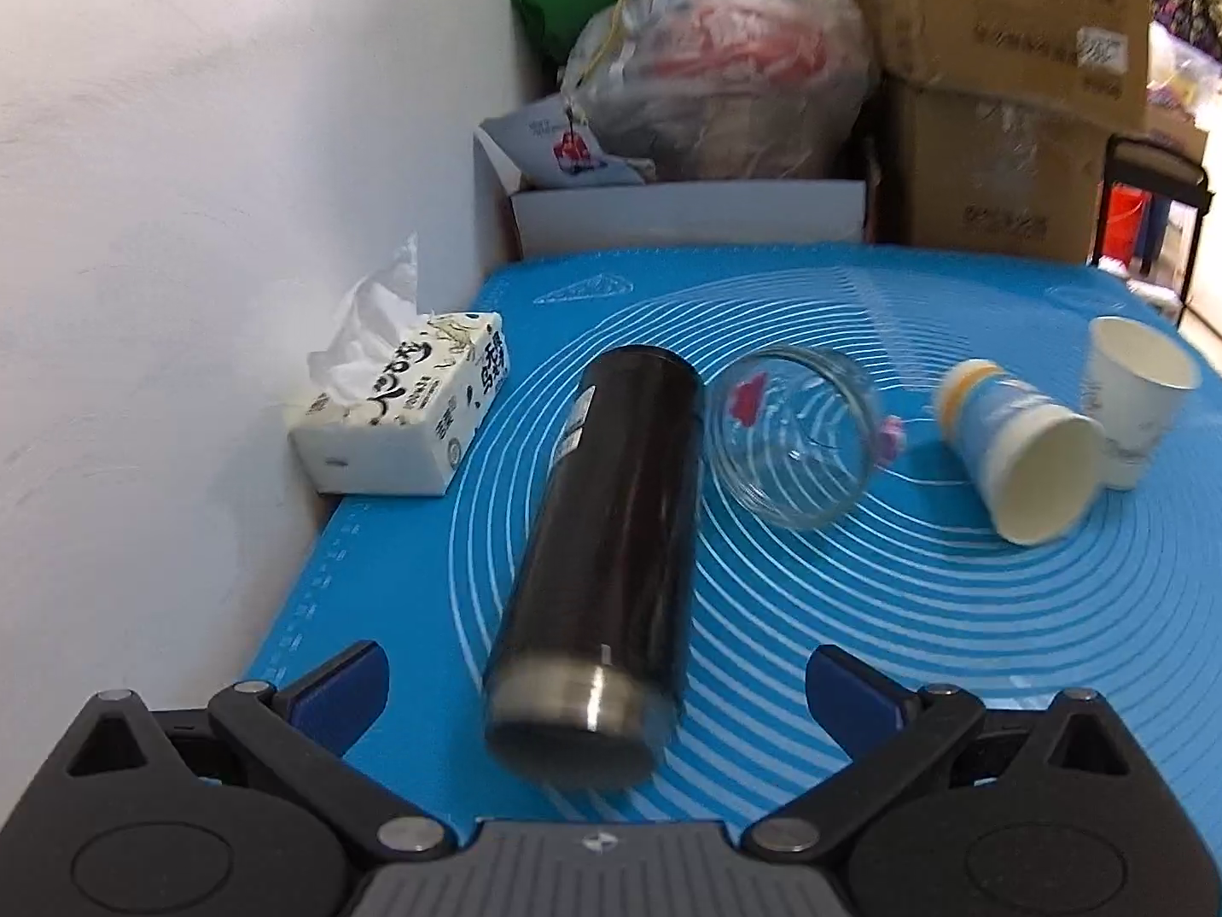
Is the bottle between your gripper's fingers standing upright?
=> No, the bottle is lying on its side.
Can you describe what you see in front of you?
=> A blue mat with white curved lines covers the surface in front of my gripper, and on it are a dark bottle lying on its side, a clear glass container, two paper cups and a pack of tissues. A white wall is on the left. Cardboard boxes and a stuffed plastic bag are in the background.
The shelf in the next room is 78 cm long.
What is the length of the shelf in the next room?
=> 78 cm
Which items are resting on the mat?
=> Tissue pack, dark bottle, clear glass container, two paper cups
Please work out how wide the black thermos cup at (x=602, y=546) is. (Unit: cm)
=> The black thermos cup at (x=602, y=546): about 5.7 centimeters.
